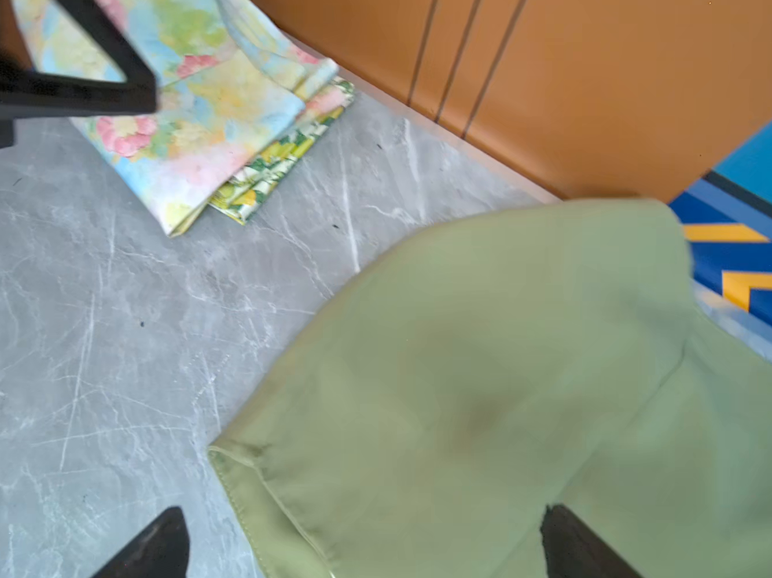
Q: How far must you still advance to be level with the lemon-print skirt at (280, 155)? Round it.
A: 31 cm.
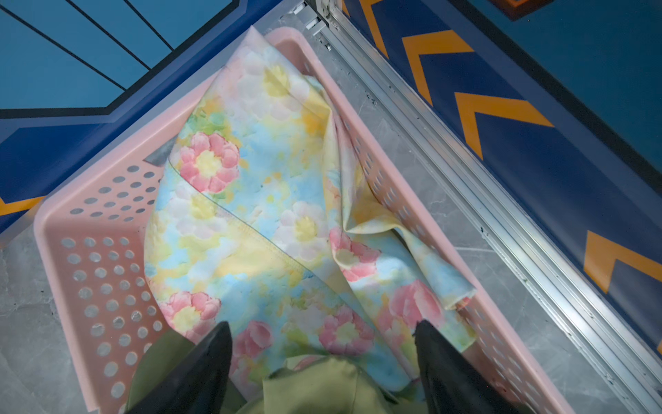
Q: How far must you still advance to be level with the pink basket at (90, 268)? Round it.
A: 9 cm.
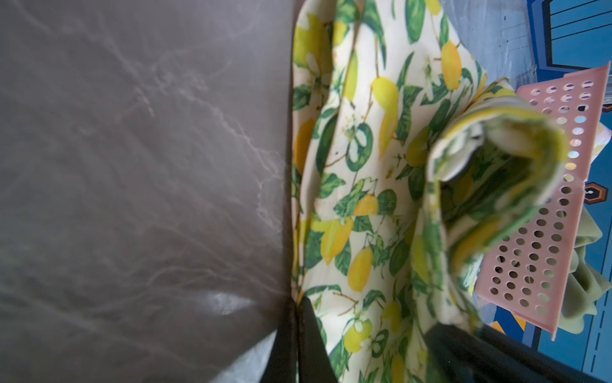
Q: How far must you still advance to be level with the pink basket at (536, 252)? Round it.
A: 15 cm.
